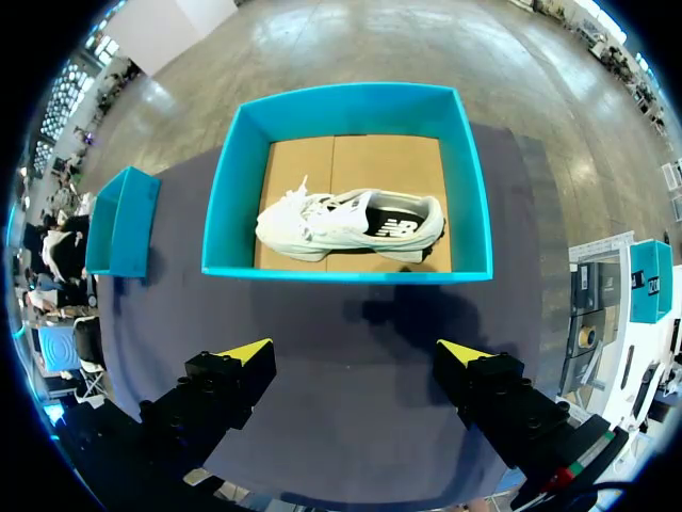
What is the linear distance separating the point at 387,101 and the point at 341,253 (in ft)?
0.899

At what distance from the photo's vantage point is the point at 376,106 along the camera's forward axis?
1.029 ft

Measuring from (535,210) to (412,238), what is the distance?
0.330 m

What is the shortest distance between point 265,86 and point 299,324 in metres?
2.089

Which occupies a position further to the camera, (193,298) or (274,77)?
(274,77)

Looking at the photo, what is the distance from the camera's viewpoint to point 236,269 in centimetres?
25.1

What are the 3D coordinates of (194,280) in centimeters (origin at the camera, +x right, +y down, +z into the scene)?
(-36.4, 4.0, 41.0)

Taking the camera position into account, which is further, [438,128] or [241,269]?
[438,128]

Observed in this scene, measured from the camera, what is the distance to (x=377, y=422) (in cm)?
34.2

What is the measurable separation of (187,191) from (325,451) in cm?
70.0

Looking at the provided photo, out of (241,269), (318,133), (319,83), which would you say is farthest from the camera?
(319,83)

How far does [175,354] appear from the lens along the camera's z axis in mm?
398

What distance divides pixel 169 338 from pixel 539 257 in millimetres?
879

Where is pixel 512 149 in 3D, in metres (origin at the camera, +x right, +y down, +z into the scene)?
(0.354, -0.255, 0.371)

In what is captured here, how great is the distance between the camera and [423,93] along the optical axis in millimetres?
269

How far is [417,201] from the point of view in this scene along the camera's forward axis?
0.285m

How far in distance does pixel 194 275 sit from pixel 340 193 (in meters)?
0.370

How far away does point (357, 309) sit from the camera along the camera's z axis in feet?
1.212

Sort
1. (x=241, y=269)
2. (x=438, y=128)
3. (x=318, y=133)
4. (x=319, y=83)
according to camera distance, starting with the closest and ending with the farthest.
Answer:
(x=241, y=269) → (x=438, y=128) → (x=318, y=133) → (x=319, y=83)

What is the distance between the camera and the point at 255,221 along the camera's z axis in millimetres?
396

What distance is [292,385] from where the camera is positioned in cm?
36.5

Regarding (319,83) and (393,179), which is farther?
(319,83)

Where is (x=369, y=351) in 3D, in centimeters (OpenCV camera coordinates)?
(2.3, 15.1, 36.0)
